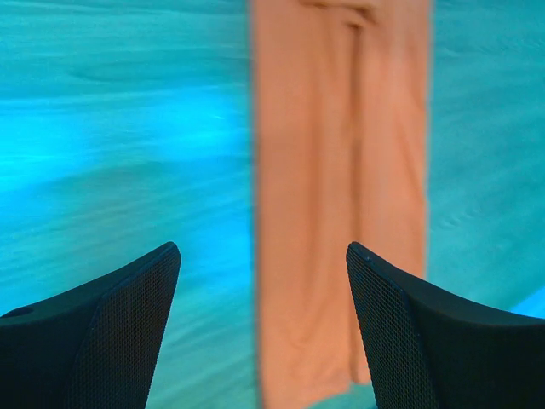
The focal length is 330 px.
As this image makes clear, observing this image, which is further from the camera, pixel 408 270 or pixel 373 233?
pixel 408 270

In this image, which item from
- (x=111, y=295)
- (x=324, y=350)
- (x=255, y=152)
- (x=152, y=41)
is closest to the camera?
(x=111, y=295)

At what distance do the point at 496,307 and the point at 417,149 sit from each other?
31.0 centimetres

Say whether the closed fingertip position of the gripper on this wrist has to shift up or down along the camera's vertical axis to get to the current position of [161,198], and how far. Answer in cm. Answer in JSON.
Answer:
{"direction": "up", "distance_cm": 2.4}

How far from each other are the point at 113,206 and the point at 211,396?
188mm

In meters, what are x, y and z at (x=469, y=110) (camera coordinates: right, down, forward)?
(0.257, -0.131, 0.437)

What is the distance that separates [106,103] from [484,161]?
47.2cm

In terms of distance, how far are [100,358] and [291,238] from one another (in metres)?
0.245

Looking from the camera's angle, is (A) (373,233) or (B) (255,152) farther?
(A) (373,233)

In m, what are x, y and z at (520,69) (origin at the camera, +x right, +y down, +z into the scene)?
(0.361, -0.205, 0.484)

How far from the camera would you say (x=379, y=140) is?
36.4 cm

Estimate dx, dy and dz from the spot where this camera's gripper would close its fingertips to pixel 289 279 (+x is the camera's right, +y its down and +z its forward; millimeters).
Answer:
(19, 52, 173)

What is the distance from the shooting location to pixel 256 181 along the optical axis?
0.971ft

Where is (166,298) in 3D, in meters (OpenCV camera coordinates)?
(-0.043, 0.035, 0.131)

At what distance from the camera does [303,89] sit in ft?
1.020

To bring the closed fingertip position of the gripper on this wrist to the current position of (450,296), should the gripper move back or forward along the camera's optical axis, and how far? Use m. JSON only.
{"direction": "back", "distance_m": 0.064}

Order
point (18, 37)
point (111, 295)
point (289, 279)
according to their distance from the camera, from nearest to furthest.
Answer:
point (111, 295), point (18, 37), point (289, 279)

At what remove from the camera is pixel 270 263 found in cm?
31.1

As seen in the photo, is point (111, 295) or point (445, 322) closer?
point (445, 322)

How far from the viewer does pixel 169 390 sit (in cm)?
27.7

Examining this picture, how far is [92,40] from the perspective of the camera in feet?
0.744

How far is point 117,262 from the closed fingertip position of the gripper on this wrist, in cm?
15.1

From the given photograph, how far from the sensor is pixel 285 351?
1.081ft

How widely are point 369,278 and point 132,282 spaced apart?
76 millimetres

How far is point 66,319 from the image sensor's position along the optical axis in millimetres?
70

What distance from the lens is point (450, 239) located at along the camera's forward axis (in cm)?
44.2

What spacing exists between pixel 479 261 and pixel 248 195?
38.3 cm
